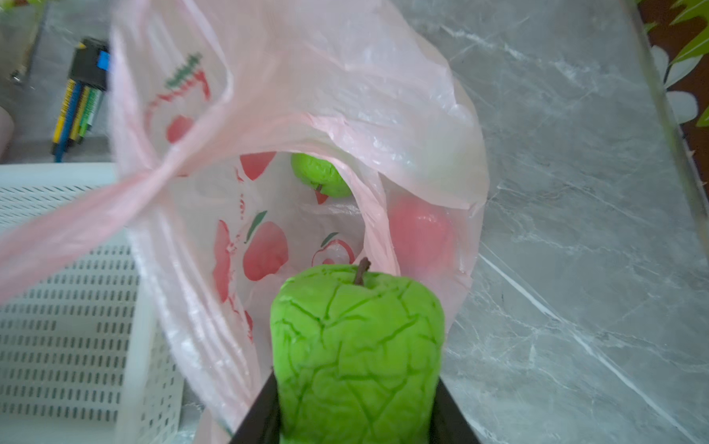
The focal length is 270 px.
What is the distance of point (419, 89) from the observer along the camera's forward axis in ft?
0.55

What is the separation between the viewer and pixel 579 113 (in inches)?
11.62

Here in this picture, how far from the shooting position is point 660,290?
252 millimetres

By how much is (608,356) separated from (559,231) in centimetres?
11.1

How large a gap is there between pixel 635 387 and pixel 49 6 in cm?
86.5

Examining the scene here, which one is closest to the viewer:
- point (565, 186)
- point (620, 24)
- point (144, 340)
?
point (144, 340)

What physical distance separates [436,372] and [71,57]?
59.3cm

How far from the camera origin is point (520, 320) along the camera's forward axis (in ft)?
0.84

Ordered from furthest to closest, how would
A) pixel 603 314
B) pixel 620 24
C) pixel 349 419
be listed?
pixel 620 24 → pixel 603 314 → pixel 349 419

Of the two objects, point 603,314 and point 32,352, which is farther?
point 32,352

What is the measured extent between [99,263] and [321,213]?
0.27 m

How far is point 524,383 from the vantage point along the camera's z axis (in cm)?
24.6

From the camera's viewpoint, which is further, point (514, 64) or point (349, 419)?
point (514, 64)

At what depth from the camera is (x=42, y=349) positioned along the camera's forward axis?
288 millimetres

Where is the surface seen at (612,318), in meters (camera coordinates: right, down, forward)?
(0.239, 0.084, 0.251)

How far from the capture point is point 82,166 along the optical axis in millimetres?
215

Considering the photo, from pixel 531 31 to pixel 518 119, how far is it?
0.11 metres

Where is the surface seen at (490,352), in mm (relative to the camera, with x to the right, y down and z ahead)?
(129, 115, 253)

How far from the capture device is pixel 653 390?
23.6cm

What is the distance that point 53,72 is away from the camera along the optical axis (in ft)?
1.24

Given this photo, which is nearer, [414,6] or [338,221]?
[338,221]

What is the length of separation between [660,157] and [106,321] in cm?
61.0

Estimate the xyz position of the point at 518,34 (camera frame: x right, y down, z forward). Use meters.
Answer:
(0.195, -0.207, 0.322)
